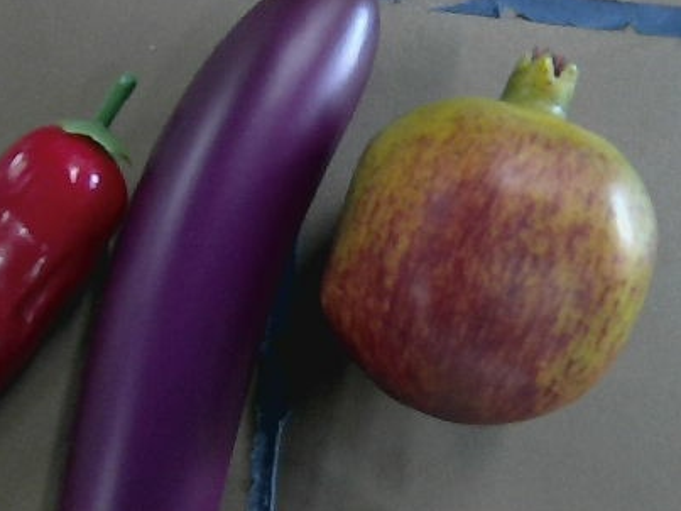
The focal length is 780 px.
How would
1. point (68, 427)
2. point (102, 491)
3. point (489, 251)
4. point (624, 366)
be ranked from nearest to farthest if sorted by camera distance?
point (489, 251)
point (102, 491)
point (68, 427)
point (624, 366)

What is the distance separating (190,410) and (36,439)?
0.056 m

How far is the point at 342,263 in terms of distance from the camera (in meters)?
0.175

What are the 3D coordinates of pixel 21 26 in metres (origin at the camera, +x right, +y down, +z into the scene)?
(-0.091, -0.065, 0.220)

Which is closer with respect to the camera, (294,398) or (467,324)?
(467,324)

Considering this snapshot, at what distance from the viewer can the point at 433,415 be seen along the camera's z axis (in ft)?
0.589

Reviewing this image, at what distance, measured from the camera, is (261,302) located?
0.628 feet

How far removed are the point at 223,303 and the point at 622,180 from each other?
93 millimetres

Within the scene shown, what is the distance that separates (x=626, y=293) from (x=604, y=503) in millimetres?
95

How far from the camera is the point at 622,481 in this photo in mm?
230

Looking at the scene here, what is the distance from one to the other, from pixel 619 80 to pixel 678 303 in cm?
7.0

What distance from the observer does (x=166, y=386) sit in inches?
7.15

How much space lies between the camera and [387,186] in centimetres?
16.7

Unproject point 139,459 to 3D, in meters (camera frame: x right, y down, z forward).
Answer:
(-0.047, 0.047, 0.180)

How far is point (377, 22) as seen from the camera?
20.9cm

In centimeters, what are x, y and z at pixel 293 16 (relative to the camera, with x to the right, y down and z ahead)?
(-1.2, -6.0, 19.7)

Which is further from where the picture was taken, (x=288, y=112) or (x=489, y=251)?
(x=288, y=112)

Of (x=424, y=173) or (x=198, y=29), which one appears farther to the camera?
(x=198, y=29)

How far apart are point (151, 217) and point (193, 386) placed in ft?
0.137

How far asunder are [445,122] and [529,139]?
0.70 inches

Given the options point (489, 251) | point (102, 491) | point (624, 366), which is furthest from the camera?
point (624, 366)

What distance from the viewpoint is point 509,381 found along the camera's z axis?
161mm

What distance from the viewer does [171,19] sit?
225 millimetres
